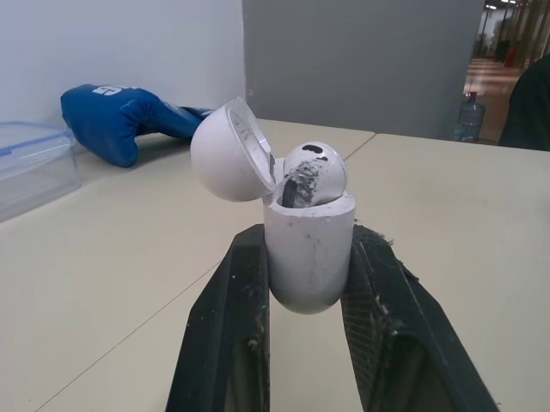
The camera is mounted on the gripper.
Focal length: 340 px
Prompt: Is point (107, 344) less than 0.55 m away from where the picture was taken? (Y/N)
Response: Y

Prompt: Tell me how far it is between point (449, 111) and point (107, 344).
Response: 847 mm

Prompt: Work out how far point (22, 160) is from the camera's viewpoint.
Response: 378 mm

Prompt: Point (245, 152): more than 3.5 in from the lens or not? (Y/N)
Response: N

